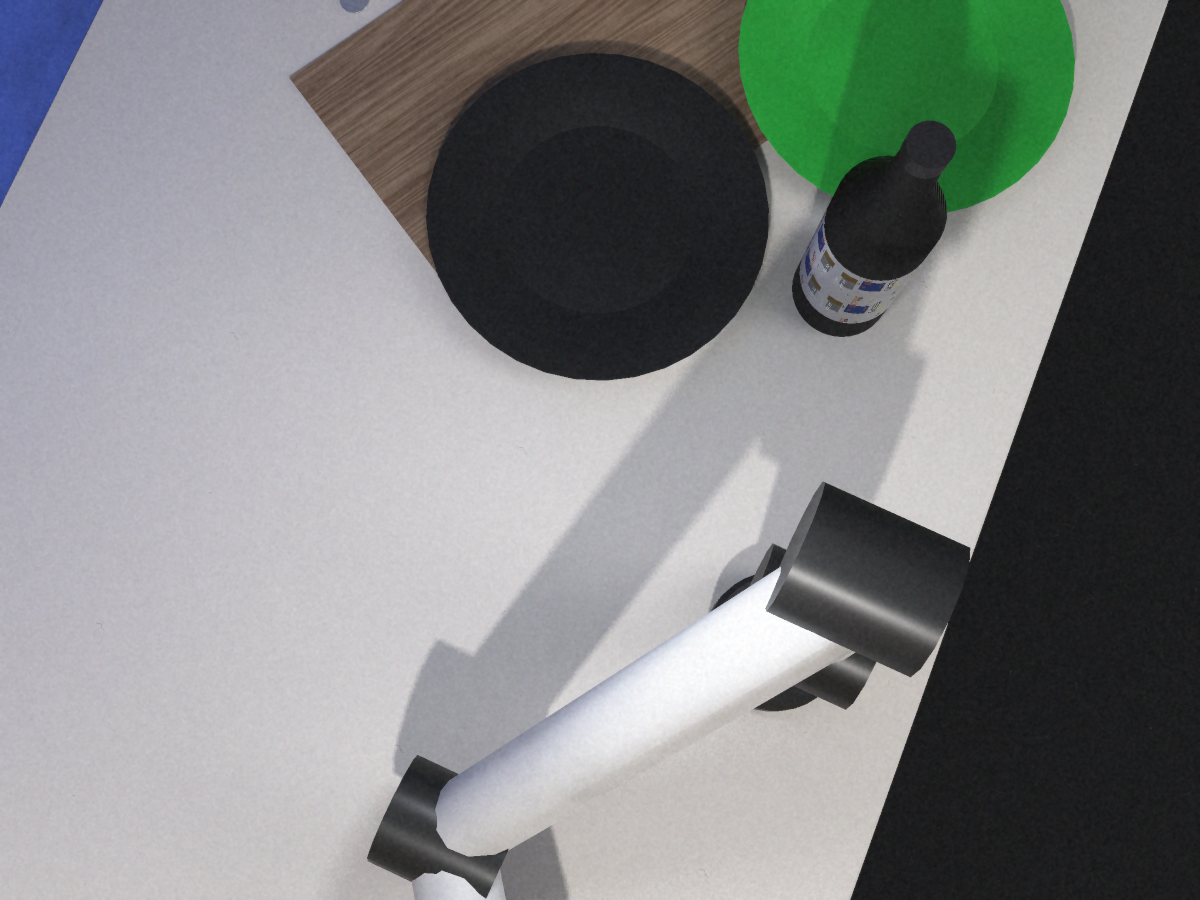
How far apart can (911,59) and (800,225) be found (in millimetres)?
165

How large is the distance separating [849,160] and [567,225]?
0.747 feet

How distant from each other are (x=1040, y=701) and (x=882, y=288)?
114.2 centimetres

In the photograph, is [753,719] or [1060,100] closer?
[753,719]

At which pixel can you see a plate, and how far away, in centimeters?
[597,216], 120.7 centimeters

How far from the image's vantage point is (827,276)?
1.09m

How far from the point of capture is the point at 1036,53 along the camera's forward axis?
1231 mm

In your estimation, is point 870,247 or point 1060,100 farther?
point 1060,100

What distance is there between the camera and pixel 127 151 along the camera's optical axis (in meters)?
1.21

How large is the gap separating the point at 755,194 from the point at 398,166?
28.1cm

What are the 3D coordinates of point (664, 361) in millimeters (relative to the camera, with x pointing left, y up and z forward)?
(-49, 67, 1175)

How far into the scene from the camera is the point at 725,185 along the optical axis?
120.6 cm

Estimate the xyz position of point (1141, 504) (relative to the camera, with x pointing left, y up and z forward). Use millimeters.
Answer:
(-737, -74, 2101)

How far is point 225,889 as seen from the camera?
3.652 ft

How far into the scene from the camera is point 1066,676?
80.93 inches

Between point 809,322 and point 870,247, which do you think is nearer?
point 870,247

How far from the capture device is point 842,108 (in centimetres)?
122.8

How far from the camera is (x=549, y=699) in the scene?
1144mm
